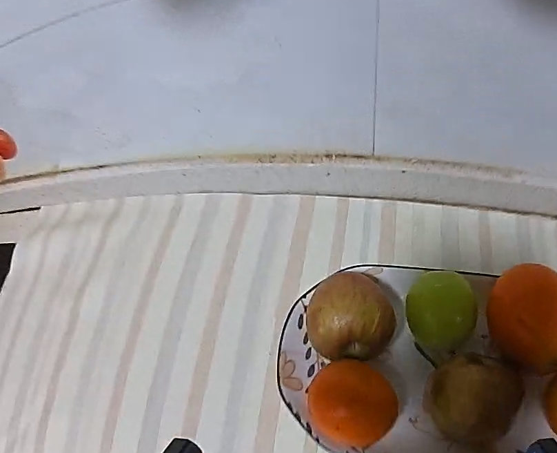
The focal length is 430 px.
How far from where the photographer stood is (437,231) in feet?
1.247

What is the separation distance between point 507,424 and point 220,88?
345mm

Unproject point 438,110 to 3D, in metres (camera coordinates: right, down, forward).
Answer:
(0.129, -0.103, 0.332)

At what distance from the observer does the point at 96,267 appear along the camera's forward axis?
16.71 inches

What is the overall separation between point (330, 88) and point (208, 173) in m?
0.156

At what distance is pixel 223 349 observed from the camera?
13.52 inches

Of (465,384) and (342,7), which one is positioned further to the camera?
(342,7)

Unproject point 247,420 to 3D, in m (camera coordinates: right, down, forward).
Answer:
(-0.028, 0.147, 0.303)

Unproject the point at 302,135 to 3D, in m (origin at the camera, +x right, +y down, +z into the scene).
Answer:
(0.020, -0.085, 0.388)

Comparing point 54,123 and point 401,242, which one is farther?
point 54,123

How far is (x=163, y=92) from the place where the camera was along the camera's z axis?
369 millimetres

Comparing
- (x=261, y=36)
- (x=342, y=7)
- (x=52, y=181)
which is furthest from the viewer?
(x=52, y=181)

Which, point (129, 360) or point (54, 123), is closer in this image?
point (129, 360)

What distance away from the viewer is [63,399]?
34.1cm

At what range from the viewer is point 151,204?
0.463 m

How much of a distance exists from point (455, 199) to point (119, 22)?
351 mm

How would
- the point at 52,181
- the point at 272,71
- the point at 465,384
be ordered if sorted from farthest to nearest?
the point at 52,181 > the point at 272,71 > the point at 465,384

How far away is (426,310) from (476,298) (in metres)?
0.064

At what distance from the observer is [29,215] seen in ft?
1.656

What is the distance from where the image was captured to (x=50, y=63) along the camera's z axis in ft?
1.135

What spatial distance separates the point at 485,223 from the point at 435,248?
0.204ft

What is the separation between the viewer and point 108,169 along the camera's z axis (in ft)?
1.498

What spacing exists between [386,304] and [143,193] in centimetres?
31.1
